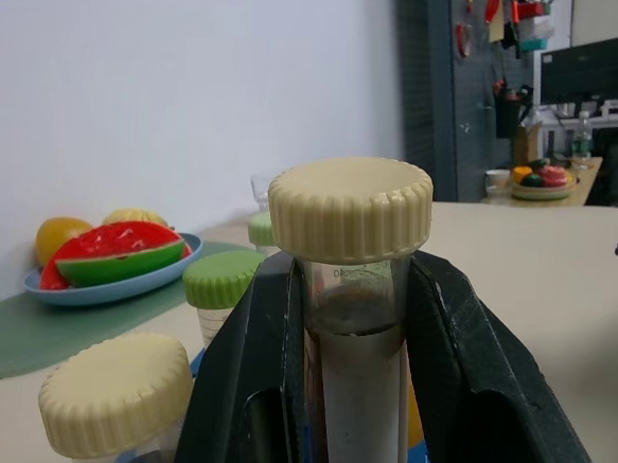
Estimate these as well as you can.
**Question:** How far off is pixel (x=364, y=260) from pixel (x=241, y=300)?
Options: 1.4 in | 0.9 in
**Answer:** 0.9 in

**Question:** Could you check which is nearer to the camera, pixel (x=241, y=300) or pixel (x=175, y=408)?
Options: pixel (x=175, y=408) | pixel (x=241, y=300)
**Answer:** pixel (x=241, y=300)

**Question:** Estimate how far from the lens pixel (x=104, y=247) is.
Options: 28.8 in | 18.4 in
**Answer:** 18.4 in

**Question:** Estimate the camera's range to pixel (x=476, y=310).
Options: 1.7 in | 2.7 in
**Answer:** 2.7 in

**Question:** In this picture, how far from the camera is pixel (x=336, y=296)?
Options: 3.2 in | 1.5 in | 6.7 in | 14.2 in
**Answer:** 3.2 in

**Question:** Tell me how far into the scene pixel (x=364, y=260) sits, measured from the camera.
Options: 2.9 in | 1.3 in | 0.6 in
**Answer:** 2.9 in

